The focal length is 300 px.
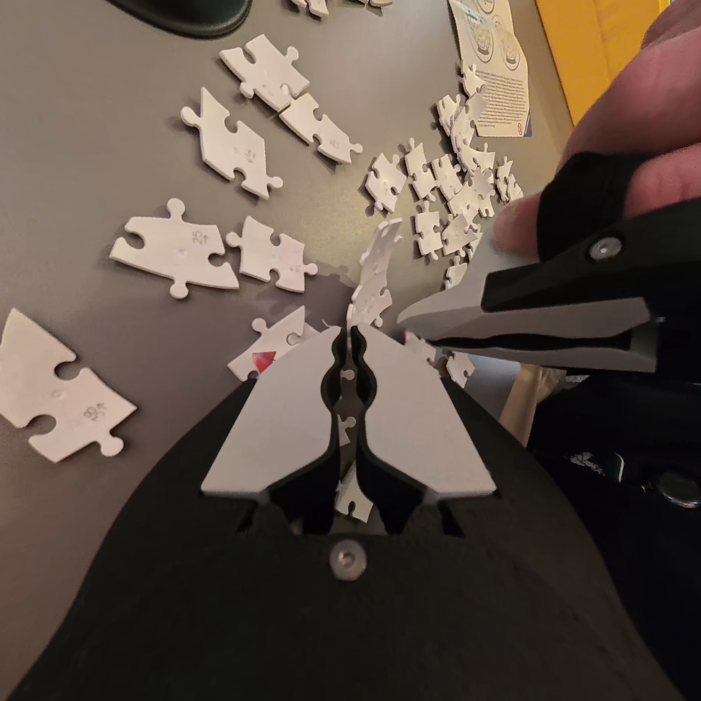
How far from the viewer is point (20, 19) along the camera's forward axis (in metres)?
0.087

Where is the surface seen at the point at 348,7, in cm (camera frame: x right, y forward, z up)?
(-0.2, 17.2, 19.6)

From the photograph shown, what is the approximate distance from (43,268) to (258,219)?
0.075 metres

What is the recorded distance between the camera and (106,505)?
0.311ft

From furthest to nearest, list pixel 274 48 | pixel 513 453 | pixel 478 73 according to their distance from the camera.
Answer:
pixel 478 73 > pixel 274 48 > pixel 513 453

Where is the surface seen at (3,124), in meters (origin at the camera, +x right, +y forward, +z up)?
(-0.098, 0.084, 0.064)

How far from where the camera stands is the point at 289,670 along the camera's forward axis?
0.126 feet

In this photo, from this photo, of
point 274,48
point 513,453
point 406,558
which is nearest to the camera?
point 406,558

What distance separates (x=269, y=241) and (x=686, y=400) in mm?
375

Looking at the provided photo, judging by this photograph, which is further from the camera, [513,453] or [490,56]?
[490,56]

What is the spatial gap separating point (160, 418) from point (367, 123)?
0.627ft

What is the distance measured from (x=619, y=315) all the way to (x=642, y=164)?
0.126ft

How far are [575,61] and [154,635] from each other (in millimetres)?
658

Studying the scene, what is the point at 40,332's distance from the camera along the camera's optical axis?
0.280 feet

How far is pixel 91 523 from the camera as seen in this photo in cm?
9.3

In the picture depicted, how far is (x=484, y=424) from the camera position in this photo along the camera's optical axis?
7.9cm

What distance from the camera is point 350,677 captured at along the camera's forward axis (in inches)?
1.49

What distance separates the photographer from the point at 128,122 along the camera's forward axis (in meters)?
0.103

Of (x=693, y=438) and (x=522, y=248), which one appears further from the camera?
(x=693, y=438)

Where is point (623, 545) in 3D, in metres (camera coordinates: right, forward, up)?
(0.201, 0.221, -0.143)

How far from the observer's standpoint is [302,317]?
13.5 cm

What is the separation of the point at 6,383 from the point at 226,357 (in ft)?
0.194
